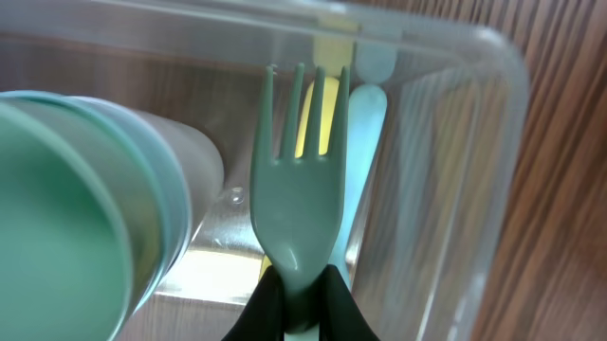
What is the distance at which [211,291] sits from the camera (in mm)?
214

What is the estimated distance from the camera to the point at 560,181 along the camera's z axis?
19.5cm

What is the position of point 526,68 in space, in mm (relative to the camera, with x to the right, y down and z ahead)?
(131, -60, 179)

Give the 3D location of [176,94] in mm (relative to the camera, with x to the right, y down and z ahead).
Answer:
(-76, -46, 183)

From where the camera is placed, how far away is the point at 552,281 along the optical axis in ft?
0.694

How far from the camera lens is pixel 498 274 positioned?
211 mm

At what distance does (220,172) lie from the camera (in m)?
0.184

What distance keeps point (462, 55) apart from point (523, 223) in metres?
0.117

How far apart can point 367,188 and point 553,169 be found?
0.389ft

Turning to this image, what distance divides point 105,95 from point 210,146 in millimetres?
72

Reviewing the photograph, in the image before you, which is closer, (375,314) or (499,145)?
(499,145)

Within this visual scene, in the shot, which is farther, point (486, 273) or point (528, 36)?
point (486, 273)

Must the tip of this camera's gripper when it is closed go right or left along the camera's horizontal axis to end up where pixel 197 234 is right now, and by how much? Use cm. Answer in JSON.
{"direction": "left", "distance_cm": 7.0}

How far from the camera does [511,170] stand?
193 millimetres

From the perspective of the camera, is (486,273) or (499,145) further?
(486,273)

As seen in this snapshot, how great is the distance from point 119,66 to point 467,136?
0.698 ft

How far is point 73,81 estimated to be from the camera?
0.182 meters

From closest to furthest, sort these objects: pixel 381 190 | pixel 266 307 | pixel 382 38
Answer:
pixel 266 307 → pixel 382 38 → pixel 381 190

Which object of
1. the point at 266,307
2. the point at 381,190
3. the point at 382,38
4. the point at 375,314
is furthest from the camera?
the point at 375,314

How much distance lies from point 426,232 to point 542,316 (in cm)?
11.0

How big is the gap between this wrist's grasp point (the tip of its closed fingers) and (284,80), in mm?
121

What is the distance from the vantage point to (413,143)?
0.622 feet

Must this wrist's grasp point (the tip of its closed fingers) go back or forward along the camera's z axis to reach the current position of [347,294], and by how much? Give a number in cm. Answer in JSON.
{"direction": "back", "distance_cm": 2.2}

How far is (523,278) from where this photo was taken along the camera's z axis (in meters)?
0.211

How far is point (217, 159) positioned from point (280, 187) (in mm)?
107

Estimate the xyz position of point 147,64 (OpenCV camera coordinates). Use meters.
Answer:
(-0.092, -0.063, 0.180)

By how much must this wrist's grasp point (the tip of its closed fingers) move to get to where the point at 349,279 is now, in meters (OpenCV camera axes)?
(0.032, 0.041, 0.116)
